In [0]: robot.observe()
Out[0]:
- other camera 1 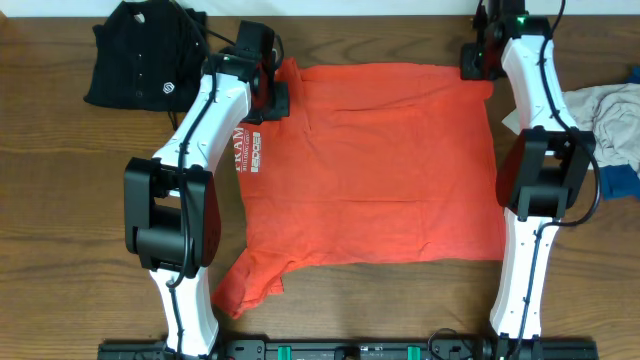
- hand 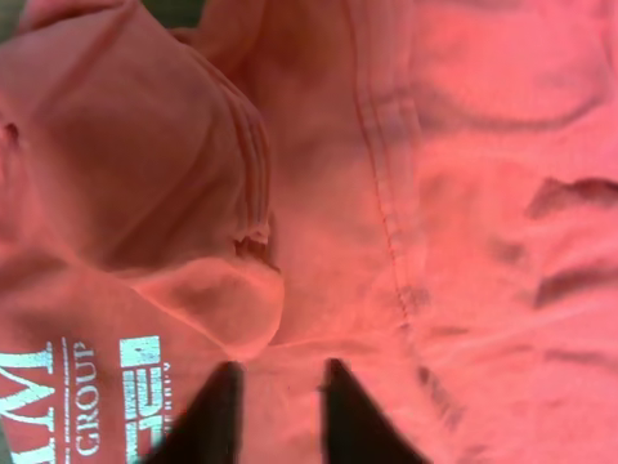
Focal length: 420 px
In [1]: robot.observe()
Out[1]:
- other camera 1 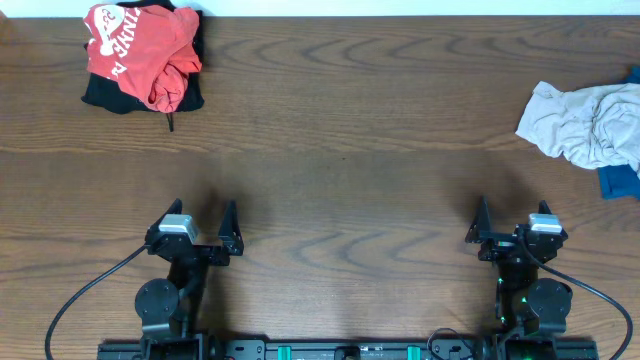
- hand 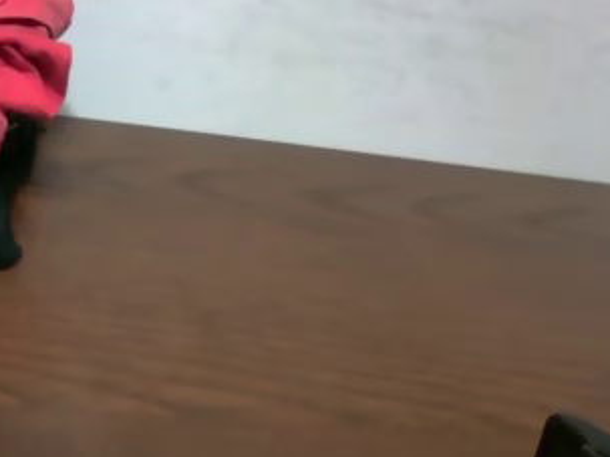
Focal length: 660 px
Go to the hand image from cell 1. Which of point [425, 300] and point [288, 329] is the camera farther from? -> Point [425, 300].
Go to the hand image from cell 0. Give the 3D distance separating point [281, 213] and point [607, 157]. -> 0.144 m.
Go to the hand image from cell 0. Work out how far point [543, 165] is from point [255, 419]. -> 0.163 m.
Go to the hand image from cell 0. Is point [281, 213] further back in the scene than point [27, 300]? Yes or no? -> Yes.
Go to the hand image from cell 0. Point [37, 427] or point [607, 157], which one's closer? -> Point [37, 427].
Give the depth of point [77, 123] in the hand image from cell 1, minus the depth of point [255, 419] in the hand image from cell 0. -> 0.401 m.
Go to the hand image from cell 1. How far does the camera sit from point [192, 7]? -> 0.558 m.
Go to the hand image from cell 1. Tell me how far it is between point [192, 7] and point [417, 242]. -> 0.276 m.
